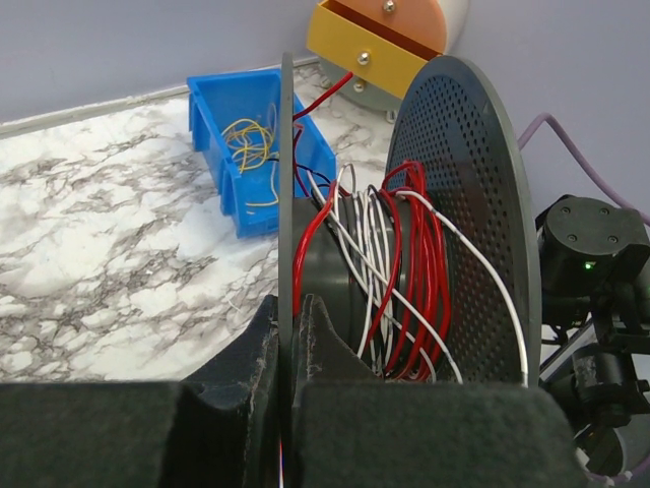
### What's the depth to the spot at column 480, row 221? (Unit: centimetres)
The spot at column 480, row 221 sits about 13.9 cm away.

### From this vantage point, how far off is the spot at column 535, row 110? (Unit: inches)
About 31.4 in.

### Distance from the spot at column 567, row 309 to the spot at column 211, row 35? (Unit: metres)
It's about 0.702 m.

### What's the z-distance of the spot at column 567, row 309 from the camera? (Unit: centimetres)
Estimated at 37.3 cm.

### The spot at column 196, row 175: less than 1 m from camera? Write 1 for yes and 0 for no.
1

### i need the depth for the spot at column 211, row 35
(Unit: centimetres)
Approximately 76.5 cm.

